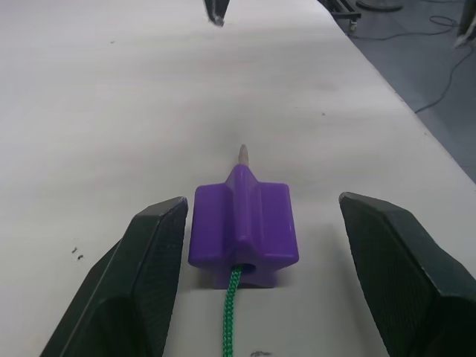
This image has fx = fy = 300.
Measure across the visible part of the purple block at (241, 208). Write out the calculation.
Physical span ≈ 3.7 cm
Endpoints: (240, 164), (244, 282)
Span in the image = √((244 - 240)² + (282 - 164)²) = 118 px
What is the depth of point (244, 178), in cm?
8.8
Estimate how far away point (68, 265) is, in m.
0.11
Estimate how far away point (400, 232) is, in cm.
6.6
